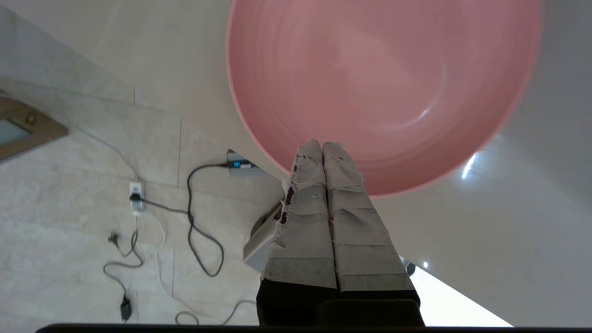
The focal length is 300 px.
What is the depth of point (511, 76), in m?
0.20
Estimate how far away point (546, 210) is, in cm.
27.5
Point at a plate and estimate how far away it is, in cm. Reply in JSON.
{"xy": [384, 87], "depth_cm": 22.9}
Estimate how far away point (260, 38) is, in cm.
21.0
